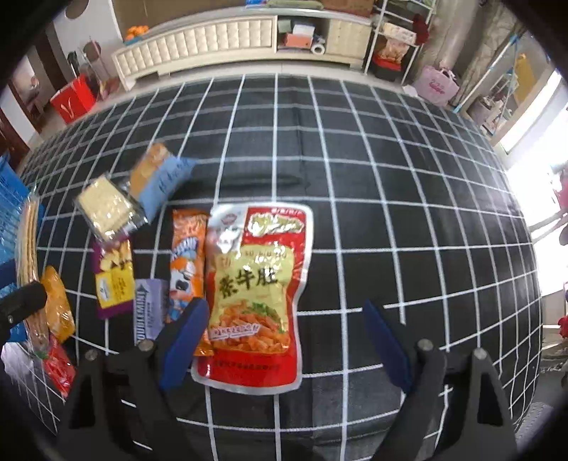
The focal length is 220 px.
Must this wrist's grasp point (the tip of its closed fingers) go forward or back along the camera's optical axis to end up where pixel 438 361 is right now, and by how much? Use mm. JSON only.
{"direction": "back", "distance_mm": 76}

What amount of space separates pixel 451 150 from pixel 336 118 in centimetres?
18.4

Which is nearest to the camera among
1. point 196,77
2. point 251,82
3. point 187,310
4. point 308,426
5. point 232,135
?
point 187,310

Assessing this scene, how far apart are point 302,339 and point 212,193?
0.143 m

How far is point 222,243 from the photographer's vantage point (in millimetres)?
152

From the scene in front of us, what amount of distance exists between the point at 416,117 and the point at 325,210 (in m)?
0.246

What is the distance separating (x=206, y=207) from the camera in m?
0.180

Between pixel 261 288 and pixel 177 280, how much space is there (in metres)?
0.056

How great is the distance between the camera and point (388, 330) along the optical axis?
0.077 metres

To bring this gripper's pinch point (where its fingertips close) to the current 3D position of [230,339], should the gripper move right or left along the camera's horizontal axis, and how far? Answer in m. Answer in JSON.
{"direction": "left", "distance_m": 0.036}

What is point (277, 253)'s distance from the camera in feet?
0.488

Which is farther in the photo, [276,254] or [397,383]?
[276,254]

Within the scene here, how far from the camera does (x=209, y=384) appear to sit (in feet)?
0.380

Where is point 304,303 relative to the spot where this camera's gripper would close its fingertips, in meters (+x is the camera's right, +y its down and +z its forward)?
(0.013, 0.009, 0.025)

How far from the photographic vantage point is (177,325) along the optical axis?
0.080 metres

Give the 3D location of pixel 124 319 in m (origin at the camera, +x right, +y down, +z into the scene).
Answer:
(-0.139, 0.067, 0.141)

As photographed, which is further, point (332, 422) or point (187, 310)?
point (332, 422)

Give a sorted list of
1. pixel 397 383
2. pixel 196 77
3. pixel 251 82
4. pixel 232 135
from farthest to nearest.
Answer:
1. pixel 196 77
2. pixel 251 82
3. pixel 232 135
4. pixel 397 383

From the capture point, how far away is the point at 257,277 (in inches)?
5.47

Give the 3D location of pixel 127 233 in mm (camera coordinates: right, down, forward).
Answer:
(-138, -7, 154)

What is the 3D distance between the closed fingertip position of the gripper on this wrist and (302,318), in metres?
0.031

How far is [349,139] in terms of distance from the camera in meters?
0.217

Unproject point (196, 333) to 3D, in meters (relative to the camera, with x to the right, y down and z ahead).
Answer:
(-0.041, 0.042, 0.089)

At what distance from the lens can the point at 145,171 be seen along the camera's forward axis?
162 mm

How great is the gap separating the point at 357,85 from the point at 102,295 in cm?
42.9

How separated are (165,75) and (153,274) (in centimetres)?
166.6

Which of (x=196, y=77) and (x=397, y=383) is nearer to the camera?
(x=397, y=383)
